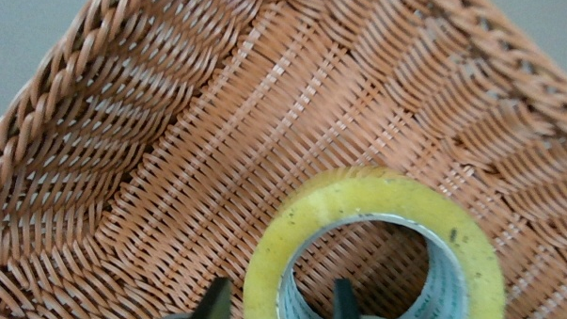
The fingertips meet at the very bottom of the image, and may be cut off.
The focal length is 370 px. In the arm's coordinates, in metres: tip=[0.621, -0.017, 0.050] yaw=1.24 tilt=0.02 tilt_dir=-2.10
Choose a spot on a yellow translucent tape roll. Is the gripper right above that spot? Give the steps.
Yellow translucent tape roll: pixel (458, 303)
Spot straight below the gripper: (280, 311)
Error right in the image: about 0.079 m
Error up in the image: about 0.003 m
Image right, in the arm's axes = (cos(yaw), sin(yaw)) = (cos(1.24), sin(1.24)) = (0.325, 0.946)
Image up, in the arm's axes = (-sin(yaw), cos(yaw)) = (-0.946, 0.325)
Move = error right * image right + error up * image up = 0.079 * (0.325, 0.946) + 0.003 * (-0.946, 0.325) = (0.023, 0.076) m
Goal = tip + move = (0.621, -0.017) + (0.023, 0.076) = (0.644, 0.059) m
Length of the move = sqrt(0.023^2 + 0.076^2) = 0.079 m
Lined up (within 0.02 m)? 0.079 >= 0.02, so no
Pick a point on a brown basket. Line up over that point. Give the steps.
Brown basket: pixel (227, 72)
Spot straight below the gripper: (280, 311)
Error right in the image: about -0.030 m
Error up in the image: about 0.115 m
Image right, in the arm's axes = (cos(yaw), sin(yaw)) = (cos(1.24), sin(1.24)) = (0.325, 0.946)
Image up, in the arm's axes = (-sin(yaw), cos(yaw)) = (-0.946, 0.325)
Move = error right * image right + error up * image up = -0.030 * (0.325, 0.946) + 0.115 * (-0.946, 0.325) = (-0.119, 0.009) m
Goal = tip + move = (0.621, -0.017) + (-0.119, 0.009) = (0.502, -0.008) m
Length of the move = sqrt((-0.119)^2 + 0.009^2) = 0.119 m
Lined up before the move (within 0.02 m)? 0.119 >= 0.02, so no
